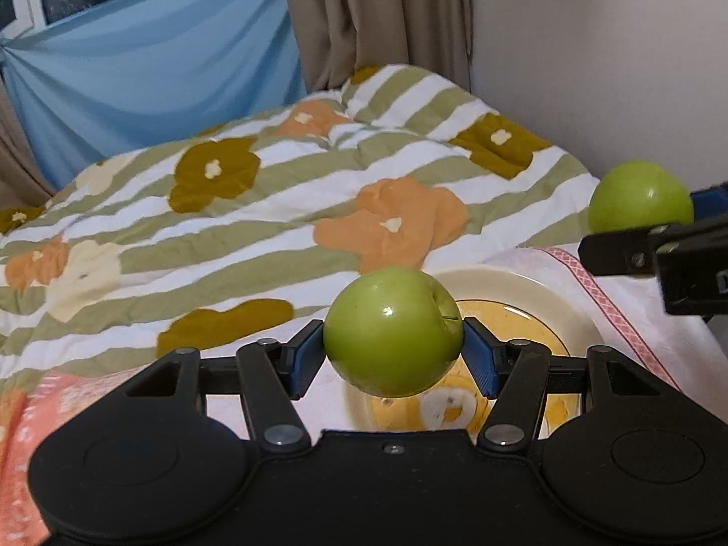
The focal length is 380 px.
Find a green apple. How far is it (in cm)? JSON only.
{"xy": [394, 327], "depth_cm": 12.1}
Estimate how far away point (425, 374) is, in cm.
12.4
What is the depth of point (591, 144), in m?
0.92
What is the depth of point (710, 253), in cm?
7.1
